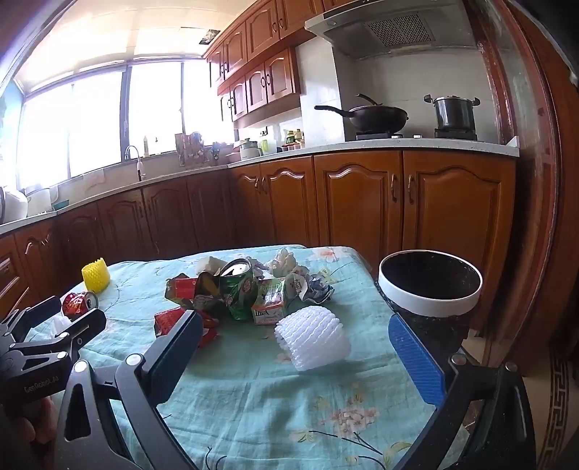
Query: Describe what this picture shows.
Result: A kitchen with brown wooden cabinets and a pale blue floral cloth holding a pile of packets and a white crumpled item, with black gripper parts at the edges of the view.
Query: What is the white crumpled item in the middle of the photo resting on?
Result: A pale blue floral cloth
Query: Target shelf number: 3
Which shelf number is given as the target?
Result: The target shelf number is 3.
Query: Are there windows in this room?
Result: Yes, there are bright windows on the left.
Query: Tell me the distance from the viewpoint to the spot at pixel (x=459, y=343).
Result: about 27.1 cm
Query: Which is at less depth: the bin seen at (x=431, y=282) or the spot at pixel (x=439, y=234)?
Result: the bin seen at (x=431, y=282)
